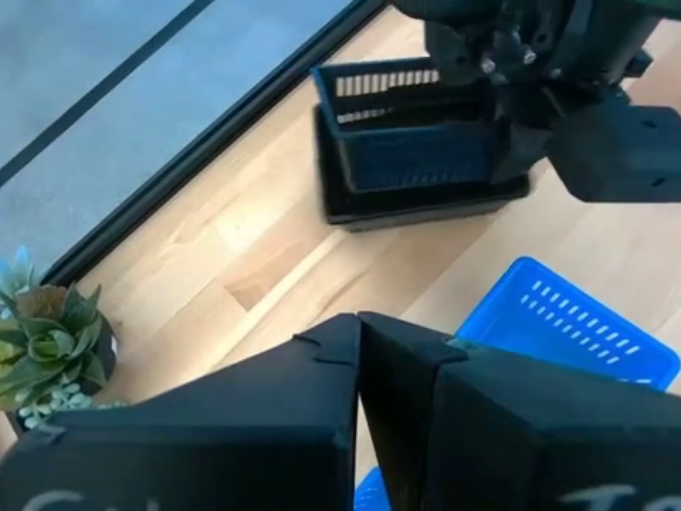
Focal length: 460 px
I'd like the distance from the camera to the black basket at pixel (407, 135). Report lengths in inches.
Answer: roughly 12.4 in
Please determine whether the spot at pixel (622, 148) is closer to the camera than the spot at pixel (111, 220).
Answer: yep
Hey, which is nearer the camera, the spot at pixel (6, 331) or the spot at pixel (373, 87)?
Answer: the spot at pixel (6, 331)
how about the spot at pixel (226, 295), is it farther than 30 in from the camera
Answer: nope
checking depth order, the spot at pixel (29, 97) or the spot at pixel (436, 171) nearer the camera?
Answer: the spot at pixel (436, 171)
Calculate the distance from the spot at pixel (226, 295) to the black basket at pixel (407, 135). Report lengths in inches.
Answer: roughly 8.6 in
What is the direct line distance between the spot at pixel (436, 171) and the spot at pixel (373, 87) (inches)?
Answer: roughly 3.9 in
